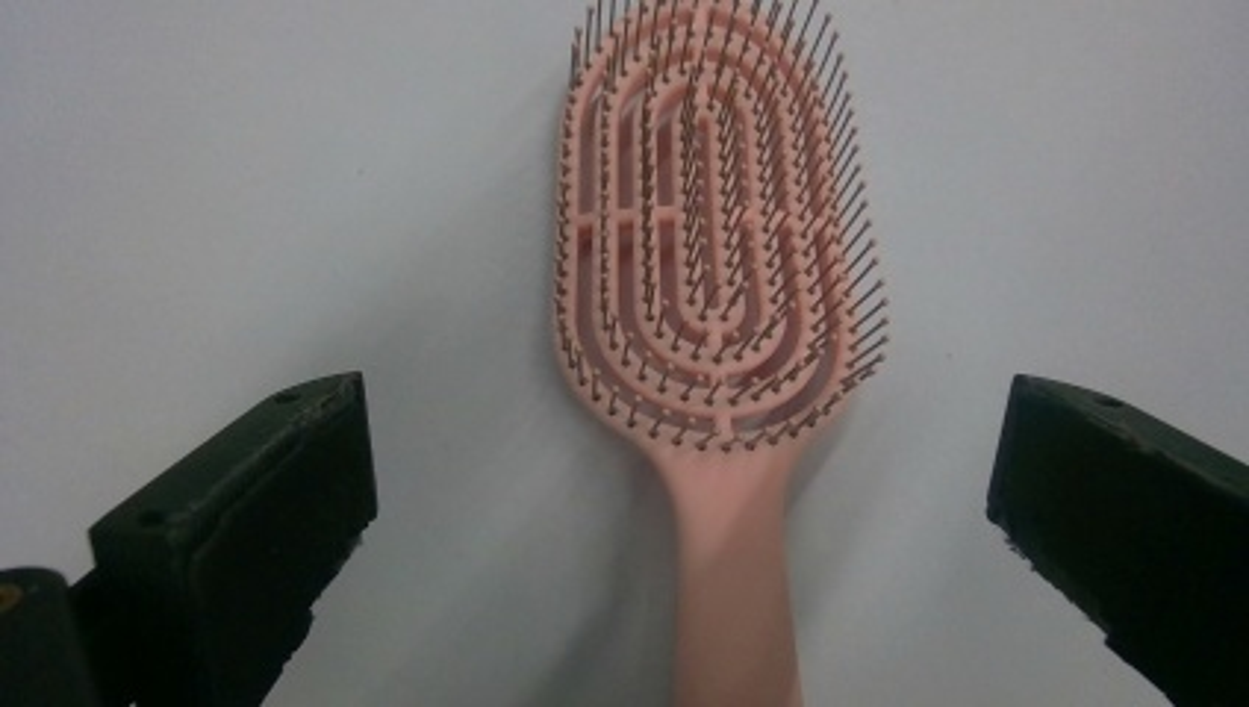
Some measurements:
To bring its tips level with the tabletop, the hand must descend 40 millimetres.
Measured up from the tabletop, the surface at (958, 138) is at 0 millimetres.
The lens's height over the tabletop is 150 millimetres.
